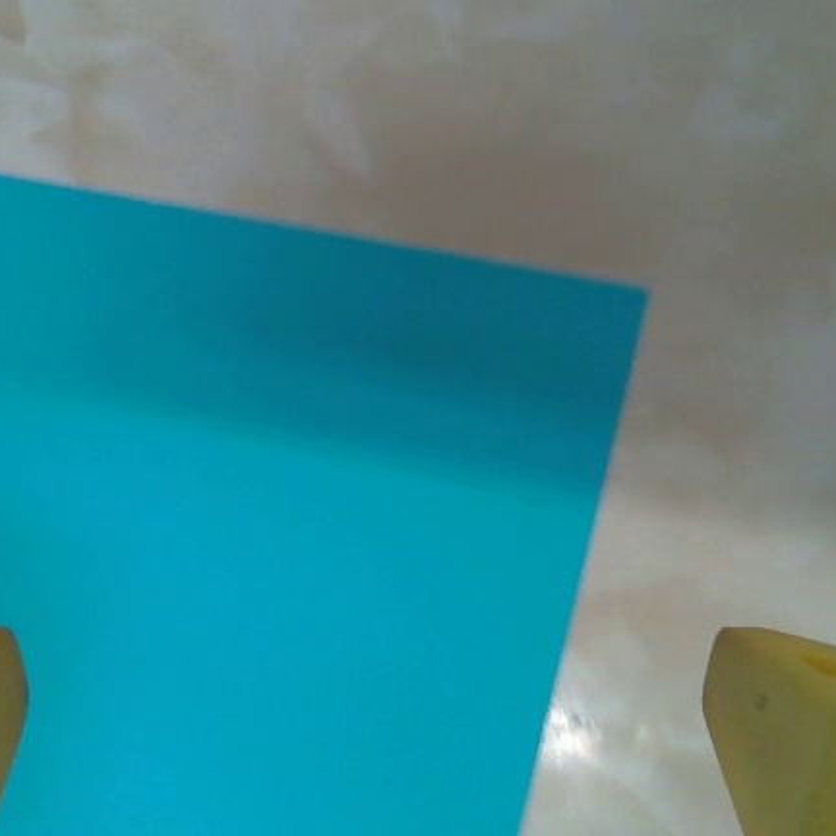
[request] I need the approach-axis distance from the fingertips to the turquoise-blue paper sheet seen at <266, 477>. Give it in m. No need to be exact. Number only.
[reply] 0.05
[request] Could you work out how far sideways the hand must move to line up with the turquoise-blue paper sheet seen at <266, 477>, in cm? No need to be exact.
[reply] left by 2
